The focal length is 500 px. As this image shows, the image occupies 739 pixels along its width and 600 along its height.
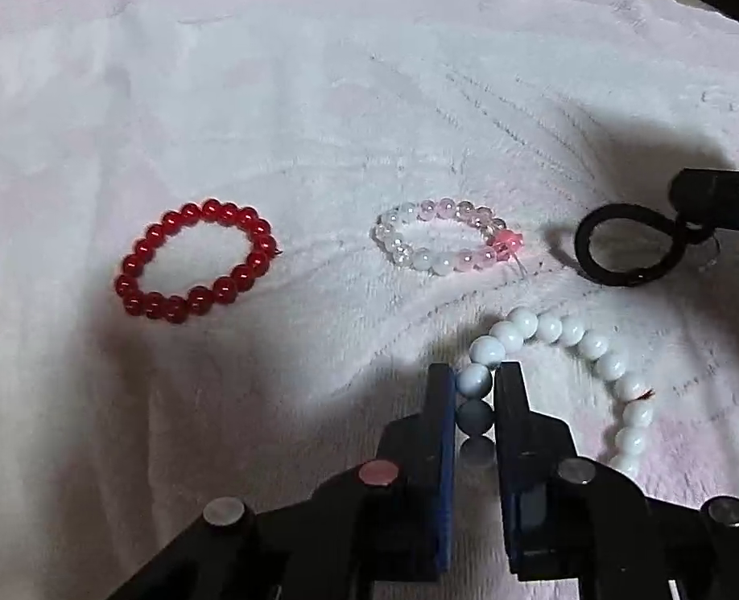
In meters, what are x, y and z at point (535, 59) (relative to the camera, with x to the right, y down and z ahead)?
(0.100, -0.150, 0.269)

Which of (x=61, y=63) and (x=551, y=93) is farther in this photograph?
(x=61, y=63)

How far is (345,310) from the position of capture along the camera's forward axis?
0.551ft

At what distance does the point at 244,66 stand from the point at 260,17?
0.08 m

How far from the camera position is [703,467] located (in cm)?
12.7

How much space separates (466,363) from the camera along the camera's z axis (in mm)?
153

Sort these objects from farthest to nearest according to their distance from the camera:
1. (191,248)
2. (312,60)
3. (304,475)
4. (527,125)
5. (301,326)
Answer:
(312,60)
(527,125)
(191,248)
(301,326)
(304,475)

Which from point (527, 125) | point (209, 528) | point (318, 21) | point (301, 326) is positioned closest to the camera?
point (209, 528)

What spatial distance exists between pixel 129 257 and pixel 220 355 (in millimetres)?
60

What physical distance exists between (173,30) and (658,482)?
0.41 meters

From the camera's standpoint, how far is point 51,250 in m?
0.20

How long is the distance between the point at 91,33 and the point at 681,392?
1.539 feet

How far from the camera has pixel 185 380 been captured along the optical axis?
0.510ft

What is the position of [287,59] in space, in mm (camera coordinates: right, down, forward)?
(-56, -145, 277)

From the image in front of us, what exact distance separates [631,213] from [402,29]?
20.4 cm

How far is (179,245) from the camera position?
189mm

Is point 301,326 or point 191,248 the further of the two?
point 191,248

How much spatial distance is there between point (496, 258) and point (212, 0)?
0.34 m

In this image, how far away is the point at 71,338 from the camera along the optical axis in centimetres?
16.7

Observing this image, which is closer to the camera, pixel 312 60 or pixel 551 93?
pixel 551 93

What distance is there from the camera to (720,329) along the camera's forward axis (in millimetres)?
156

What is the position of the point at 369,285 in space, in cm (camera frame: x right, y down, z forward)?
(0.0, -0.5, 17.4)

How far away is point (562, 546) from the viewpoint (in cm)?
6.7
